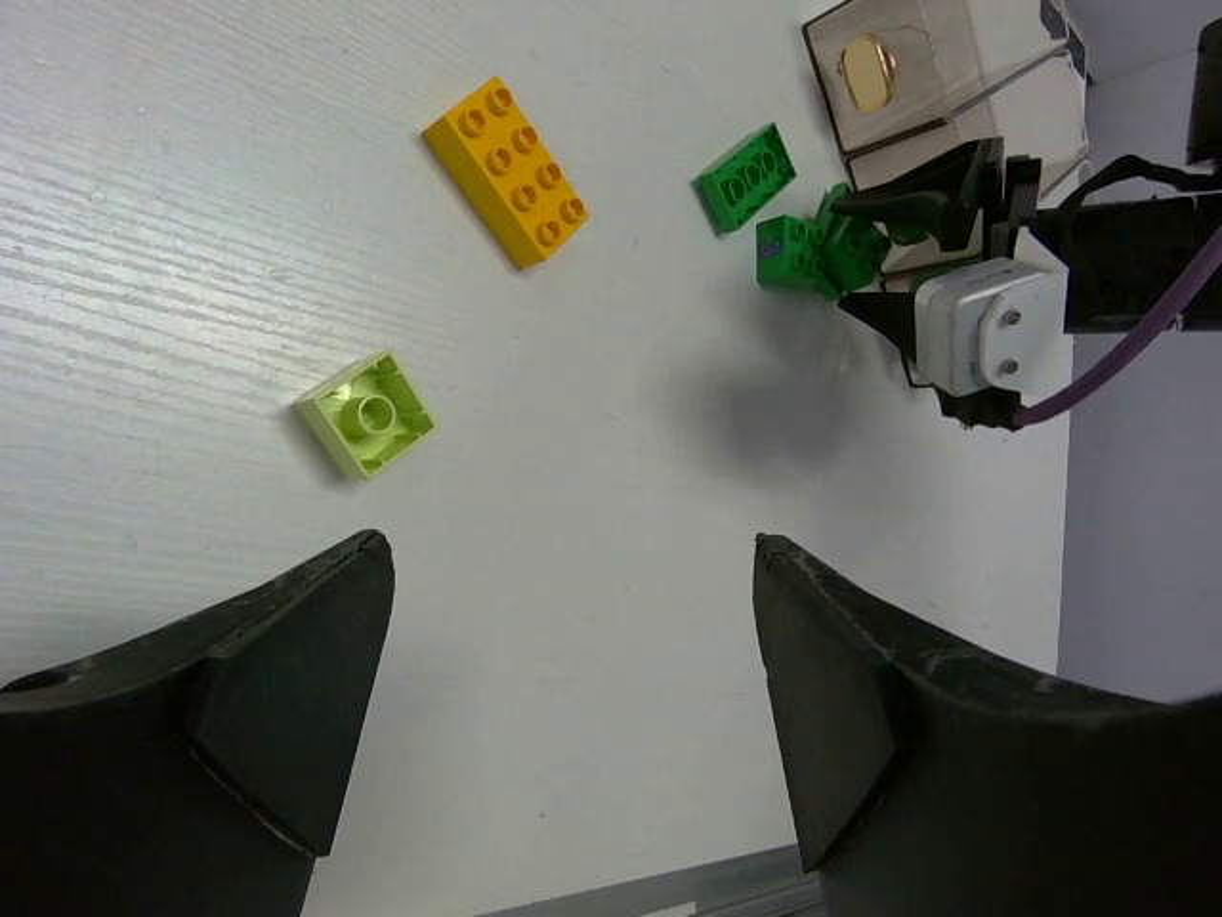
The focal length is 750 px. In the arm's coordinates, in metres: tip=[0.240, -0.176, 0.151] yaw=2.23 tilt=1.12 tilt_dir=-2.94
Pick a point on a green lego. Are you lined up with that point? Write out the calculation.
Green lego: pixel (367, 415)
Going straight down, the gripper lands at: (310, 532)
Gap right in the picture ≈ 0.013 m
Gap up in the picture ≈ 0.039 m
Picture right, in the arm's axes = (cos(yaw), sin(yaw)) = (cos(2.23), sin(2.23)) = (-0.612, 0.790)
Picture up, in the arm's axes = (-sin(yaw), cos(yaw)) = (-0.790, -0.612)
Move = gap right · picture right + gap up · picture up = 0.013 · (-0.612, 0.790) + 0.039 · (-0.790, -0.612) = (-0.039, -0.014) m
New position = tip + move = (0.240, -0.176) + (-0.039, -0.014) = (0.201, -0.190) m
Length of the move = √((-0.039)² + (-0.014)²) = 0.041 m
Lined up (within 0.02 m)? 0.041 ≥ 0.02, so no
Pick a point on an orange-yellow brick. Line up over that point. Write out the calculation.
Orange-yellow brick: pixel (485, 142)
Going straight down, the gripper lands at: (310, 532)
Gap right in the picture ≈ 0.052 m
Gap up in the picture ≈ 0.143 m
Picture right, in the arm's axes = (cos(yaw), sin(yaw)) = (cos(2.23), sin(2.23)) = (-0.612, 0.790)
Picture up, in the arm's axes = (-sin(yaw), cos(yaw)) = (-0.790, -0.612)
Move = gap right · picture right + gap up · picture up = 0.052 · (-0.612, 0.790) + 0.143 · (-0.790, -0.612) = (-0.145, -0.046) m
New position = tip + move = (0.240, -0.176) + (-0.145, -0.046) = (0.095, -0.222) m
Length of the move = √((-0.145)² + (-0.046)²) = 0.152 m
Lined up to begin with (within 0.02 m)? 0.152 ≥ 0.02, so no
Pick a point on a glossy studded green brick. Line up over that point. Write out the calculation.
Glossy studded green brick: pixel (787, 243)
Going straight down, the gripper lands at: (310, 532)
Gap right in the picture ≈ 0.233 m
Gap up in the picture ≈ 0.145 m
Picture right, in the arm's axes = (cos(yaw), sin(yaw)) = (cos(2.23), sin(2.23)) = (-0.612, 0.790)
Picture up, in the arm's axes = (-sin(yaw), cos(yaw)) = (-0.790, -0.612)
Move = gap right · picture right + gap up · picture up = 0.233 · (-0.612, 0.790) + 0.145 · (-0.790, -0.612) = (-0.257, 0.095) m
New position = tip + move = (0.240, -0.176) + (-0.257, 0.095) = (-0.017, -0.081) m
Length of the move = √((-0.257)² + 0.095²) = 0.274 m
Lined up to begin with (within 0.02 m)? 0.274 ≥ 0.02, so no
